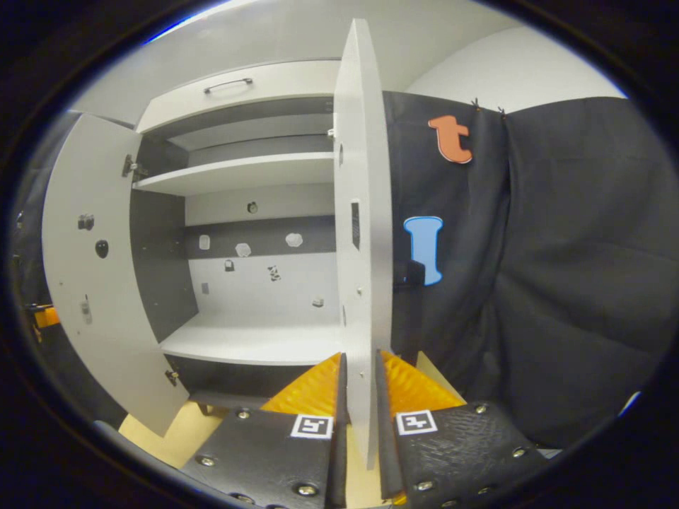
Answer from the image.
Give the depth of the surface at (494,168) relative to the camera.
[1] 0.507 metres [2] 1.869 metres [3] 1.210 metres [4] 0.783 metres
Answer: 4
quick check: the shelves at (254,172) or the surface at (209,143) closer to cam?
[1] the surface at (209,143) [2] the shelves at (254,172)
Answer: 2
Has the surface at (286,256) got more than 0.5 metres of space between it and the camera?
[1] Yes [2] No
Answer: 1
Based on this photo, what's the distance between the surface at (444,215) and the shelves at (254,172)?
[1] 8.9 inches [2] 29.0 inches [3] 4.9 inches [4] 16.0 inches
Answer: 2
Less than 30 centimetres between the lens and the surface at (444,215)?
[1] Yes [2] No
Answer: 2
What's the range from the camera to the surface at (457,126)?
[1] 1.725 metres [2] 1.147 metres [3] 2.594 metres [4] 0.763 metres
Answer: 4
